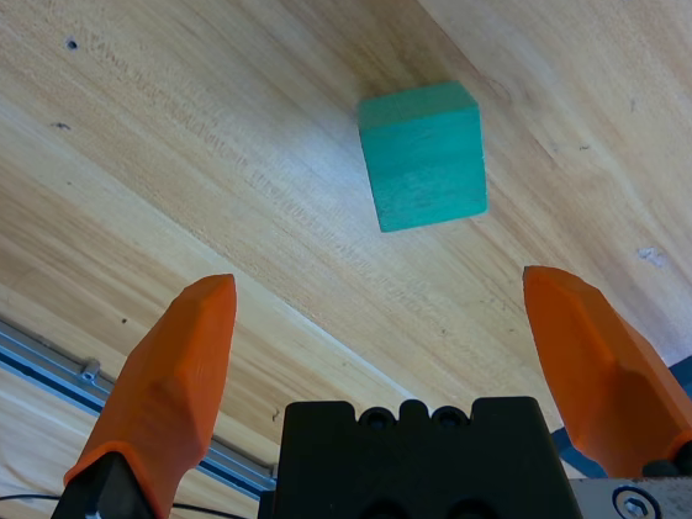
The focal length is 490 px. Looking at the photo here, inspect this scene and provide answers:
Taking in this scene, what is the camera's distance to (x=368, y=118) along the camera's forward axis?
6.72 inches

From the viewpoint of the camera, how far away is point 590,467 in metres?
0.312

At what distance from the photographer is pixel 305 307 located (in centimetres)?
25.2

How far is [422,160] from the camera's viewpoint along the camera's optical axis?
0.166 meters

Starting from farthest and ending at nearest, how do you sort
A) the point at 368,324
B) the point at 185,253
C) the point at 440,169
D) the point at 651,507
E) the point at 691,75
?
1. the point at 368,324
2. the point at 185,253
3. the point at 691,75
4. the point at 440,169
5. the point at 651,507

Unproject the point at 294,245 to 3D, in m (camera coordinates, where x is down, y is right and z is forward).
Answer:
(-0.006, -0.025, 0.232)

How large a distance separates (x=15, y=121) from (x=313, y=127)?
12.4 centimetres

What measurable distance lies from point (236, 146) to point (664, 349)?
25.0 centimetres

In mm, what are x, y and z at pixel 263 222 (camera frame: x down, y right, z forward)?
(-17, -38, 226)

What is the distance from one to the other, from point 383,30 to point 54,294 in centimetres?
20.5

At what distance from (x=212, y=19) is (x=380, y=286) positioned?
139 millimetres

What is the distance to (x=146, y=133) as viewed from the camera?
204mm

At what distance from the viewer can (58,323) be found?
260 mm

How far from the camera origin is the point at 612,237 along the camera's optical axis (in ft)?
0.745

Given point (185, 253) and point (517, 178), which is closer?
point (517, 178)

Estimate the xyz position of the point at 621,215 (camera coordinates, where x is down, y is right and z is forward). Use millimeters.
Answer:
(-20, 127, 221)

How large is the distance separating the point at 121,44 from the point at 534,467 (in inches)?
7.77

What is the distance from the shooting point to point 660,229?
0.737ft

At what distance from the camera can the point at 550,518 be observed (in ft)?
0.202

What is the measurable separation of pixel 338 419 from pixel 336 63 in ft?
0.494

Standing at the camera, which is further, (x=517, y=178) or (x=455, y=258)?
(x=455, y=258)

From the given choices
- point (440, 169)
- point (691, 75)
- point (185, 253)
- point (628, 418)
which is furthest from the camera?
point (185, 253)

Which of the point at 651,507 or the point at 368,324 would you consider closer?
the point at 651,507
